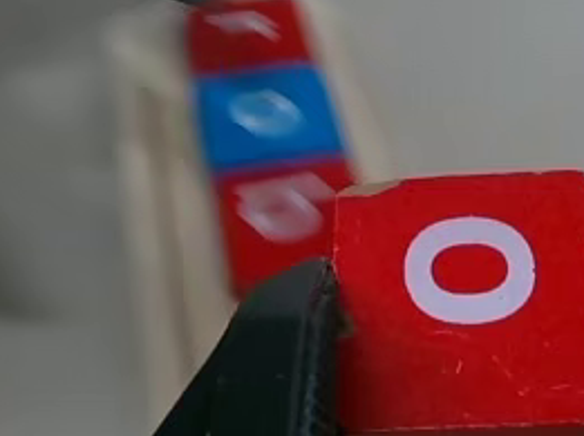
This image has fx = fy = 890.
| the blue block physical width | 3.1 cm. |
